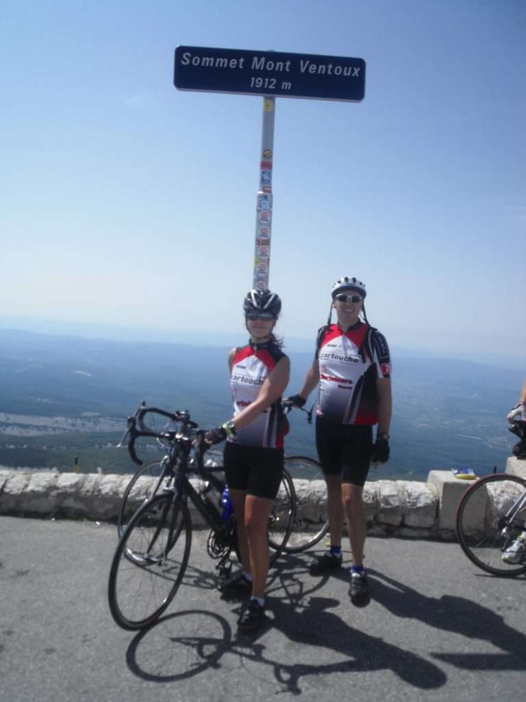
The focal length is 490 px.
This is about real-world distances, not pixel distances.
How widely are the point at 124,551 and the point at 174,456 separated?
0.69 metres

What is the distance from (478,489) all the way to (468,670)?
1.89m

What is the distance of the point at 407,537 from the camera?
471cm

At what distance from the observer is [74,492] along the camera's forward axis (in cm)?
475

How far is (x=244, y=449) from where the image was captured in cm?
339

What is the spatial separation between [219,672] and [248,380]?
1.74m

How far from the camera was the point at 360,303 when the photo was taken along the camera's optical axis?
3.84m

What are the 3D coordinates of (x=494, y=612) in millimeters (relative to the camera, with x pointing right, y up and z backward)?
(1664, -1881, -3510)

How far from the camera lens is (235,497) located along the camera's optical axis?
350 centimetres

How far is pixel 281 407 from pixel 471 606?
6.68 ft

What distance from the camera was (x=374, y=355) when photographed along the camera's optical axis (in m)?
3.72

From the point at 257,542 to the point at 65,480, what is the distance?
247cm

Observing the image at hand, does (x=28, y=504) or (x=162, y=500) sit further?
(x=28, y=504)

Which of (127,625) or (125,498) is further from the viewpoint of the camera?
(125,498)

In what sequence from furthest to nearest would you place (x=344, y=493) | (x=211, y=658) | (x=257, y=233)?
(x=257, y=233), (x=344, y=493), (x=211, y=658)

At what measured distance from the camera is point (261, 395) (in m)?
3.27

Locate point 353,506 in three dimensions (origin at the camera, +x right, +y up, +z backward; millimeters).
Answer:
(676, -1169, -3658)

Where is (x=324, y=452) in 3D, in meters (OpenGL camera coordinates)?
(0.50, -0.83, -3.96)

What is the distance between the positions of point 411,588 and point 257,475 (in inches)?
64.6

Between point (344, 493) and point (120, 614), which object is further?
point (344, 493)

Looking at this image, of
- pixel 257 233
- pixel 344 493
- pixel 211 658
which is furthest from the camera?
pixel 257 233

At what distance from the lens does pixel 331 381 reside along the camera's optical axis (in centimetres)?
383

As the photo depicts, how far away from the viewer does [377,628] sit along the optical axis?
3.25 meters
